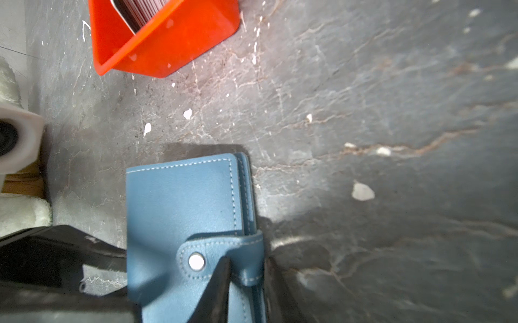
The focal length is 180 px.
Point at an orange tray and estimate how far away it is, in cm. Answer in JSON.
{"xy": [191, 25], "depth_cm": 8.8}
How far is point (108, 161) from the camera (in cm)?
19.7
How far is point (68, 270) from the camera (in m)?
0.110
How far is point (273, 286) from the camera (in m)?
0.073
